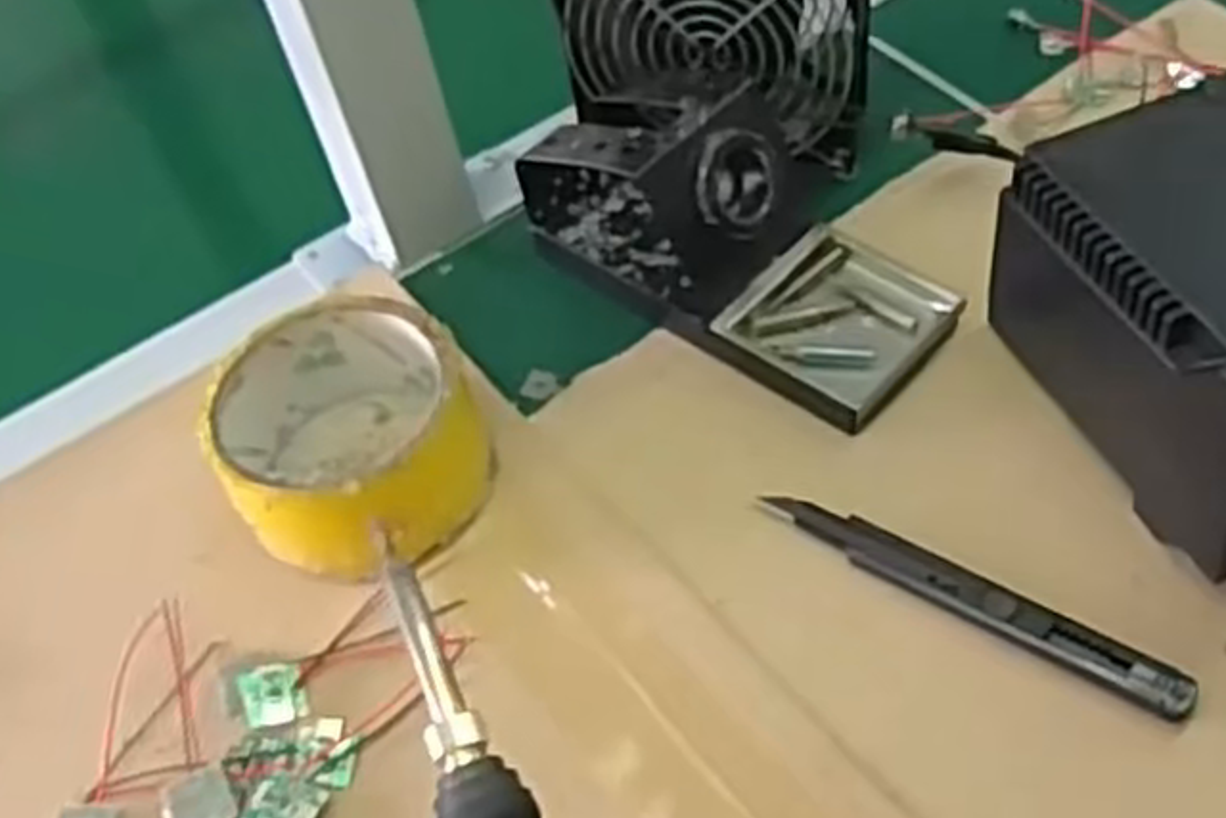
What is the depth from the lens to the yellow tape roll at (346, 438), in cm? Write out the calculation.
Opposite edges: (199, 433), (491, 435)
True size across the view ≈ 10.0 cm
Size in pixels = sqrt((491 - 199)^2 + (435 - 433)^2) = 292 px
Focal length ≈ 1330 px
Distance from the camera = focal length * true size / size in pixels = 1330 * 10.0 / 292 = 45.5 cm
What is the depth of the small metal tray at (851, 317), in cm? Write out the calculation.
Opposite edges: (755, 277), (916, 372)
True size across the view ≈ 7.0 cm
Size in pixels = sqrt((916 - 755)^2 + (372 - 277)^2) = 187 px
Distance from the camera = focal length * true size / size in pixels = 1330 * 7.0 / 187 = 49.8 cm
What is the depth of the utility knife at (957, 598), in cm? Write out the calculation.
Opposite edges: (761, 497), (1194, 712)
True size across the view ≈ 15.5 cm
Size in pixels = sqrt((1194 - 761)^2 + (712 - 497)^2) = 483 px
Distance from the camera = focal length * true size / size in pixels = 1330 * 15.5 / 483 = 42.7 cm
